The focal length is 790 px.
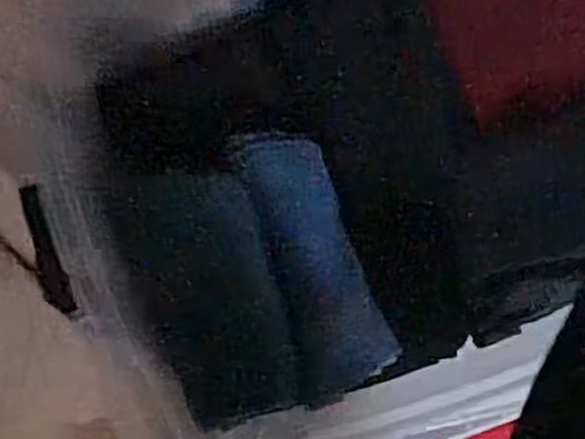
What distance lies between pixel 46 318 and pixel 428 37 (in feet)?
1.81

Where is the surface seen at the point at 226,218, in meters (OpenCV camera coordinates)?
(-0.070, 0.000, 0.844)

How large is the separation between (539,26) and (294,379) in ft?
1.61

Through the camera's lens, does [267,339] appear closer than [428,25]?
Yes

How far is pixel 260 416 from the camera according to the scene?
0.84 m

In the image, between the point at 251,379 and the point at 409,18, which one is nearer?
the point at 251,379

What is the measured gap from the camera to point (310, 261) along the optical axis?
2.848 feet

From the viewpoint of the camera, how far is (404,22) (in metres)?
0.94

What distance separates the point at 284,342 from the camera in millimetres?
854

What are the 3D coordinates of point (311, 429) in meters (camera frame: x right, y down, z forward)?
(0.020, 0.227, 0.845)

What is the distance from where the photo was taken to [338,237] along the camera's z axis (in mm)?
880

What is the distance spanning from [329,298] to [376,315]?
0.194ft

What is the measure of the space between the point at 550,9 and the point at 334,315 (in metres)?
0.43

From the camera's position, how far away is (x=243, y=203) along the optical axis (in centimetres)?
85.0

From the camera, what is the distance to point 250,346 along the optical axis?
84.2 centimetres

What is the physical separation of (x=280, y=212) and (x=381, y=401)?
239 mm

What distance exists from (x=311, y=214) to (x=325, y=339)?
0.450 ft

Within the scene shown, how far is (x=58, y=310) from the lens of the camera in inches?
25.87

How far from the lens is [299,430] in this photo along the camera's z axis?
843 mm

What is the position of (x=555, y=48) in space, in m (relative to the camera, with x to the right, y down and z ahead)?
(0.303, -0.195, 0.917)
